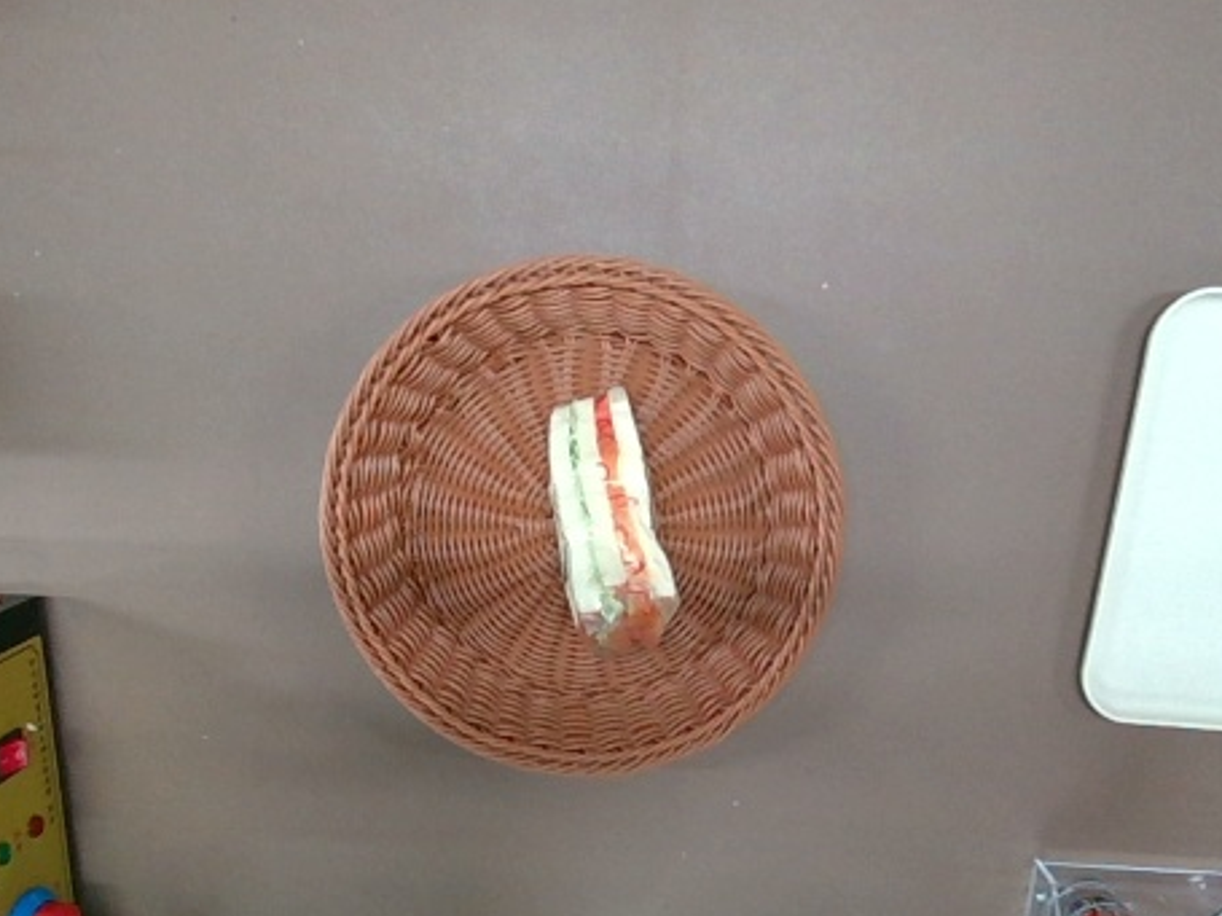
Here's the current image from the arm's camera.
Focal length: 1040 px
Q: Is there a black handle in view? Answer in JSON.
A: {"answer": false}
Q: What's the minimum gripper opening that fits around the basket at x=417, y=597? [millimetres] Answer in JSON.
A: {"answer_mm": 293}
